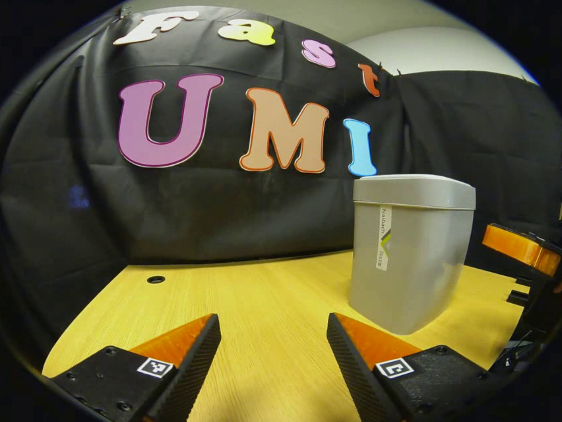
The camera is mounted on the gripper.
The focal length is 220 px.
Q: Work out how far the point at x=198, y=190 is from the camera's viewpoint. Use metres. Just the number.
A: 0.529
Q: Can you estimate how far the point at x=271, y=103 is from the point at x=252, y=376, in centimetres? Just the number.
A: 70.7
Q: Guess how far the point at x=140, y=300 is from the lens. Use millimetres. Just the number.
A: 338
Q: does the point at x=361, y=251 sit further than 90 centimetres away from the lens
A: no
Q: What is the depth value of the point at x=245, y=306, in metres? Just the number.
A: 0.372
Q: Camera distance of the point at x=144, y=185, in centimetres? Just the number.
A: 46.8
